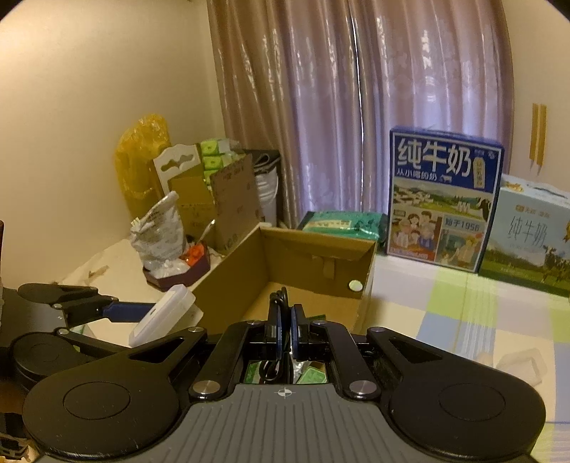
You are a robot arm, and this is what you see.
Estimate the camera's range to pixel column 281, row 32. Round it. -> Close to 46 in.
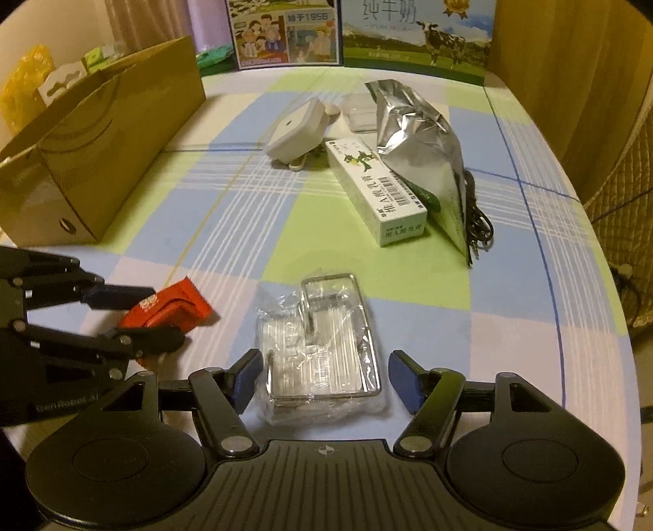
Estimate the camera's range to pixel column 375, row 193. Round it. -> Close to 9 in.
